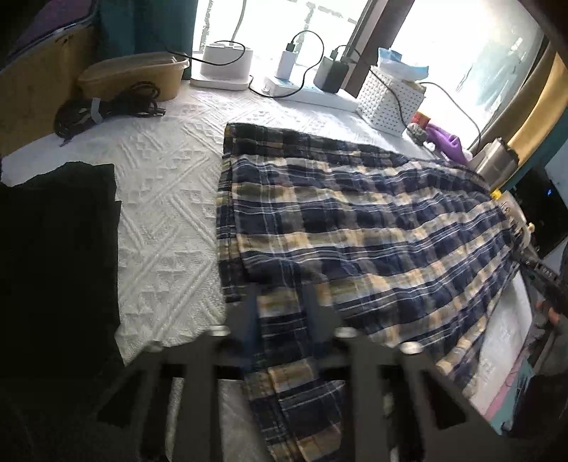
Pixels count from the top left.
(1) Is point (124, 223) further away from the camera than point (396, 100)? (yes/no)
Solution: no
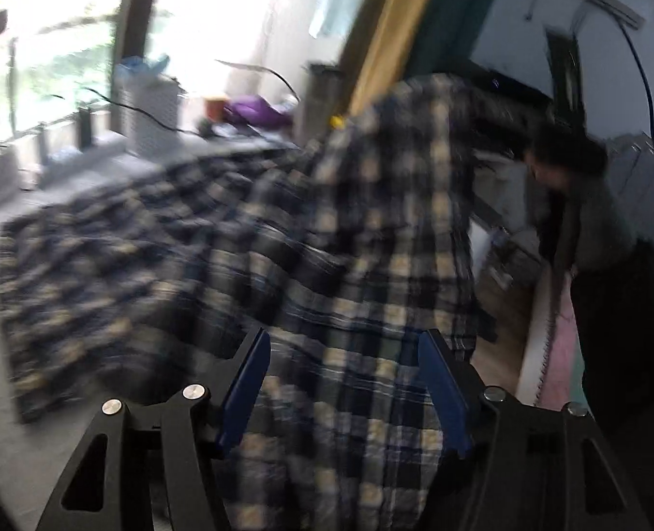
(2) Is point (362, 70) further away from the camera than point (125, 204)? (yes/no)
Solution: yes
